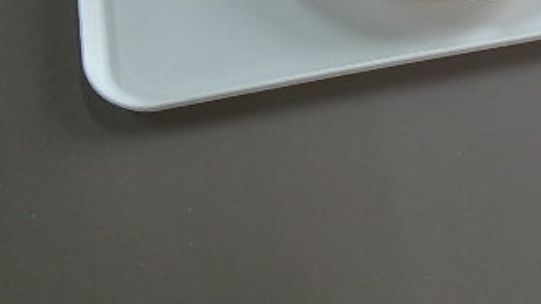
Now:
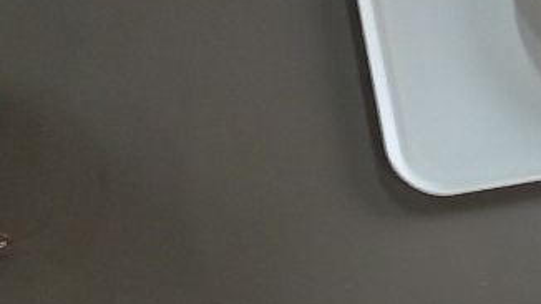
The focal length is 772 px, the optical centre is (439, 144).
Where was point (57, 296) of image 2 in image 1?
out of view
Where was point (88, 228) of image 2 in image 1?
out of view
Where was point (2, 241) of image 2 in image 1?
out of view
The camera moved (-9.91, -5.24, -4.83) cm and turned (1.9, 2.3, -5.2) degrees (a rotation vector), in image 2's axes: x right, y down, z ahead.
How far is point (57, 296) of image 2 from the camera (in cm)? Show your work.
Same point in image 1: out of view, so can't triangulate
Depth ~ 41.7 cm
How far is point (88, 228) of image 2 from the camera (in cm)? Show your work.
Same point in image 1: out of view, so can't triangulate
Depth ~ 43.1 cm
